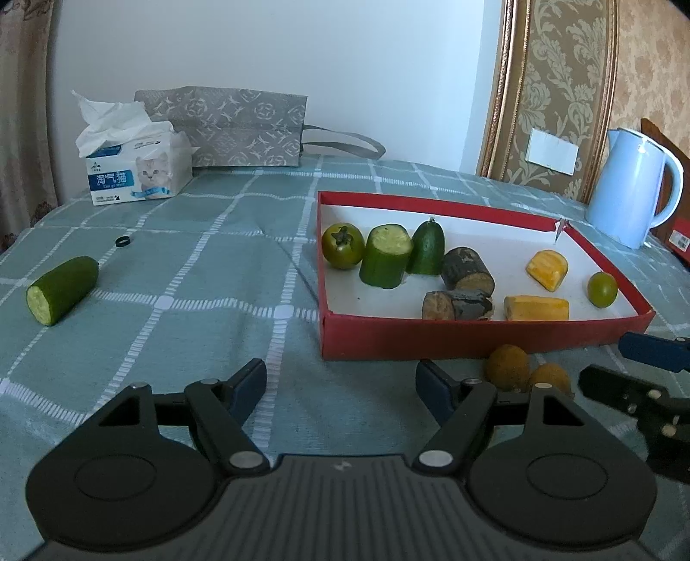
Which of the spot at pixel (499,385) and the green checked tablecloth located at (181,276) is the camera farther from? the green checked tablecloth located at (181,276)
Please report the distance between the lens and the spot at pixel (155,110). 38.9 centimeters
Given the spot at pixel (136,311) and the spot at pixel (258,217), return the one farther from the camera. the spot at pixel (258,217)
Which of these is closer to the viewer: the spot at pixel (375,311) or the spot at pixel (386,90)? the spot at pixel (375,311)
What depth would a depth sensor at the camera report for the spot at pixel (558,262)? 26.7 centimeters
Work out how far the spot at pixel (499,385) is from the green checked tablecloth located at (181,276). 23.4 centimeters
